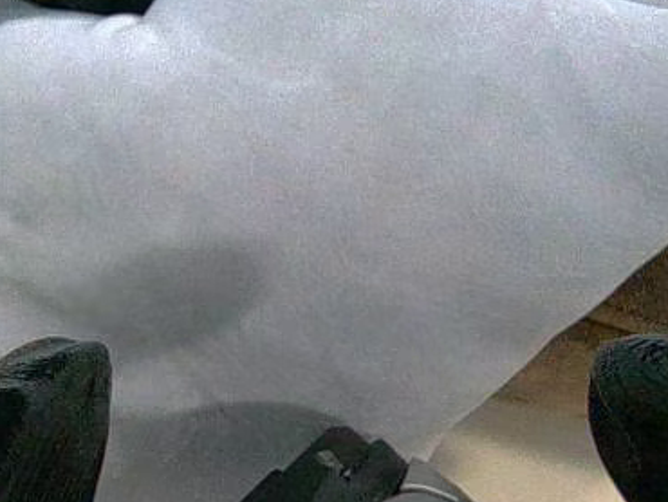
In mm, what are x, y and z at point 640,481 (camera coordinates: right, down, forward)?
(39, 29, 93)

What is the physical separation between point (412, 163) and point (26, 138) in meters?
0.113

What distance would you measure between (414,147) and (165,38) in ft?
0.257

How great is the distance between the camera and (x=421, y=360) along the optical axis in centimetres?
23.9

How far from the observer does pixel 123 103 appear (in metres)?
0.207

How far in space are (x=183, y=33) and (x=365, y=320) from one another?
10.2 centimetres

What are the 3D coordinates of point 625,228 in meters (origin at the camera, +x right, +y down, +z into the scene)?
(0.087, -0.006, 0.223)

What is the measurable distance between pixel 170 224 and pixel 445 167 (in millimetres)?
82

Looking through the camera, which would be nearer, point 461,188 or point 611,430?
point 611,430

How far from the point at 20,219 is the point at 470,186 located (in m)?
0.136

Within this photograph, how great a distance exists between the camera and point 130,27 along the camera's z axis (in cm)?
21.4

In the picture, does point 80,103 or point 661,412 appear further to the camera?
point 80,103

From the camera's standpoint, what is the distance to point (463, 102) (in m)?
0.209

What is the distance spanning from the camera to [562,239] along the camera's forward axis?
222 mm

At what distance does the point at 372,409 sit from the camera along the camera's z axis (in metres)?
0.245

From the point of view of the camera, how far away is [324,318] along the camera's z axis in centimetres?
22.9

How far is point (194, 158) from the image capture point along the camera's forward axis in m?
0.209

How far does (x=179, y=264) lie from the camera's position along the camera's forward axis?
220 millimetres

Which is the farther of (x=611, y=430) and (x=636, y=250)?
(x=636, y=250)

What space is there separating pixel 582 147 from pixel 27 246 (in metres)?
0.169

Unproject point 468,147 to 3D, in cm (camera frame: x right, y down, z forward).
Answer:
(3.8, -2.9, 21.2)
